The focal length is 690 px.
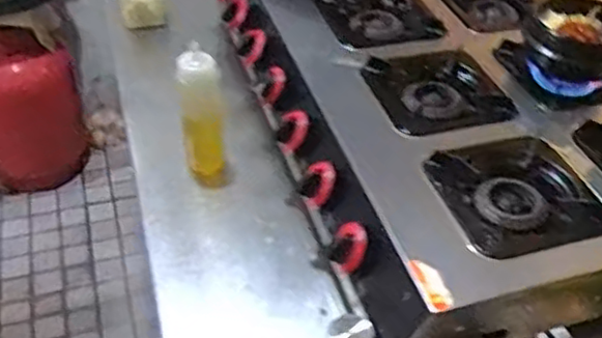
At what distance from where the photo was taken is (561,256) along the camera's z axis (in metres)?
0.715

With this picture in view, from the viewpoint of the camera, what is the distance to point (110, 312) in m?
1.788

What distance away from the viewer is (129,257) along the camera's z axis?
1906 millimetres

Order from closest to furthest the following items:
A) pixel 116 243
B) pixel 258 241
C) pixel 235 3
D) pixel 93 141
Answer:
pixel 258 241, pixel 235 3, pixel 116 243, pixel 93 141

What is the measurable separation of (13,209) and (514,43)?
5.204ft

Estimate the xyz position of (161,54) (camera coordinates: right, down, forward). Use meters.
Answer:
(-0.266, -0.220, 1.354)

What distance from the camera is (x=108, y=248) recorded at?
1.968 m

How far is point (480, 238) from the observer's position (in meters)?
0.749

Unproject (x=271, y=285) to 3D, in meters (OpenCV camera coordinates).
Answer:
(-0.035, 0.146, 0.869)

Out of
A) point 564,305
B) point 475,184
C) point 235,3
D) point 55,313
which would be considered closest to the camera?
point 564,305

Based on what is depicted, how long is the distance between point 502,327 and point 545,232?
0.126 metres

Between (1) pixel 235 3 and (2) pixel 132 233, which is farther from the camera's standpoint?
(2) pixel 132 233

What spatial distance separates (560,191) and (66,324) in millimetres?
1371

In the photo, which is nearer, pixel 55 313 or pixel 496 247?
pixel 496 247

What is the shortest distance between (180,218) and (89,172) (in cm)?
131.5

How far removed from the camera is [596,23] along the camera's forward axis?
97.3 cm

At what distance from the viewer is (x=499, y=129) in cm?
88.5

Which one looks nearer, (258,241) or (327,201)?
(327,201)

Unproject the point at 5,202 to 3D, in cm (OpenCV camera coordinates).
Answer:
(-85.5, 9.8, 210.1)

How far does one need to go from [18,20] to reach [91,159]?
2.021ft

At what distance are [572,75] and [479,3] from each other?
0.270 m

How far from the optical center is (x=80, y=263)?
6.353 ft

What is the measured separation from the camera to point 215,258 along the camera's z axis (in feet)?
2.968
